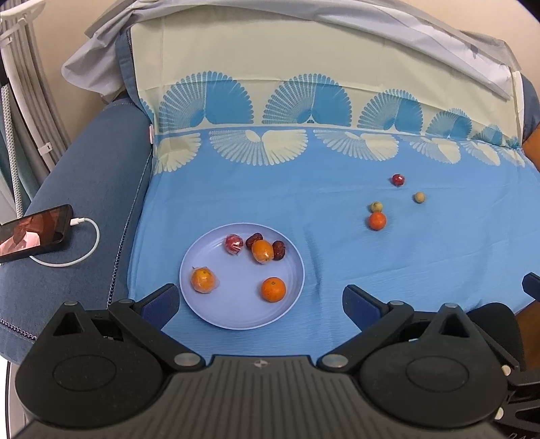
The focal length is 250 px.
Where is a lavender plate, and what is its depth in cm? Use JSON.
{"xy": [203, 314], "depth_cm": 35.0}
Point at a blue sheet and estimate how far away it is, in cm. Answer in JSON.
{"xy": [422, 263], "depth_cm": 41.9}
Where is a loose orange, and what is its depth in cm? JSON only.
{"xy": [377, 221], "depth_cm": 46.9}
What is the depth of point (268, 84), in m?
0.618
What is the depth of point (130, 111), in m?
0.560
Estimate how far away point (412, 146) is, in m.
0.694
